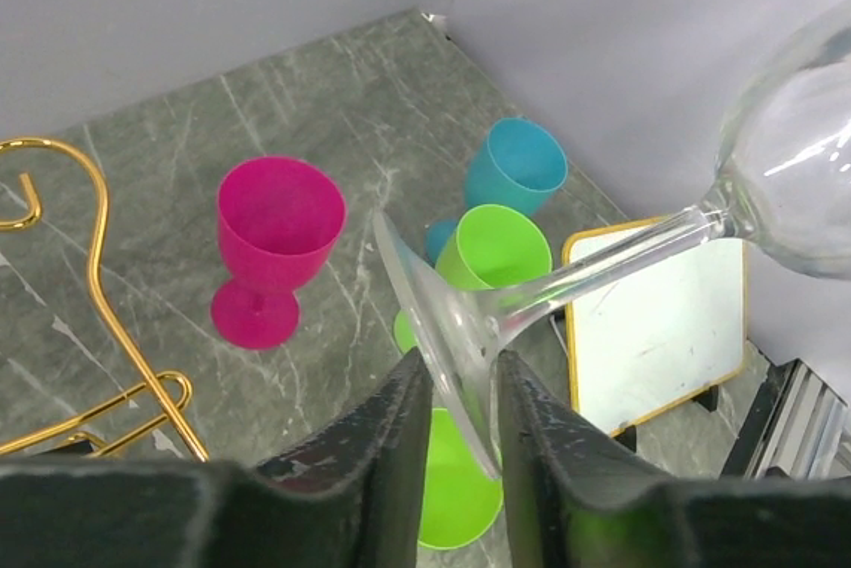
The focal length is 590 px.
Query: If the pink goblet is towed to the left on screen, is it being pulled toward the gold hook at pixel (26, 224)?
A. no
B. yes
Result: B.
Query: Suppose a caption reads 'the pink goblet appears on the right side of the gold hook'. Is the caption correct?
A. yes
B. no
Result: A.
